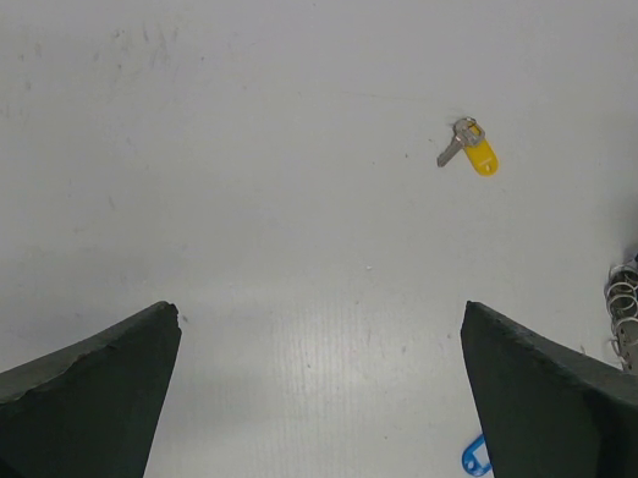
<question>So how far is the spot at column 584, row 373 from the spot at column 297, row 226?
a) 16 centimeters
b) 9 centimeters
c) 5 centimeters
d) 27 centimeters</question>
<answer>d)</answer>
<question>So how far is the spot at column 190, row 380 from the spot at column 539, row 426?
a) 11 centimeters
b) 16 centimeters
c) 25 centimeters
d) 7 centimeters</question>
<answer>c)</answer>
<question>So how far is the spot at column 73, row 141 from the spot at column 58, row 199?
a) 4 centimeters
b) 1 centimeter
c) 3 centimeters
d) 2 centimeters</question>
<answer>a)</answer>
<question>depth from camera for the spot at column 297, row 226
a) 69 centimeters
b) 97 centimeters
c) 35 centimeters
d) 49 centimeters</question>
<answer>c)</answer>
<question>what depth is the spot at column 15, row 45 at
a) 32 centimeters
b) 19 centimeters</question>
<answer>a)</answer>
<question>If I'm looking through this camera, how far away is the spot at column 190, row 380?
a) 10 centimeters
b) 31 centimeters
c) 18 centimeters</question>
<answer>b)</answer>
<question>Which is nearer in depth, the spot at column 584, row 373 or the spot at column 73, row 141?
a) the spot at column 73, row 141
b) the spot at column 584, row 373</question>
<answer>b)</answer>
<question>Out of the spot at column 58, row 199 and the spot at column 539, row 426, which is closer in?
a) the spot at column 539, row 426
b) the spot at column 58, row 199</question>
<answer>a)</answer>
